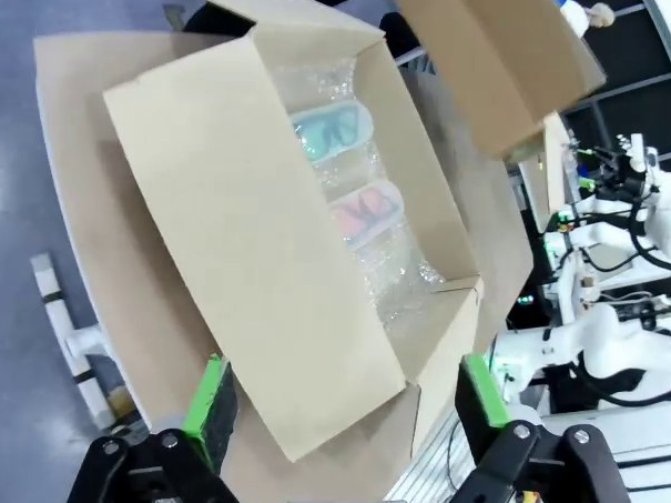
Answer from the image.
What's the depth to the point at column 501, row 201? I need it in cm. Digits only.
105.0
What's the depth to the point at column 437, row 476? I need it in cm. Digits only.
77.9
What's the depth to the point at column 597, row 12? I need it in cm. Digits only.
216.8
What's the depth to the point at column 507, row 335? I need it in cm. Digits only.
115.5
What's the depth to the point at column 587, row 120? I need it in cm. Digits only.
398.1
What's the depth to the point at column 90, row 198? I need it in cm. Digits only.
27.2
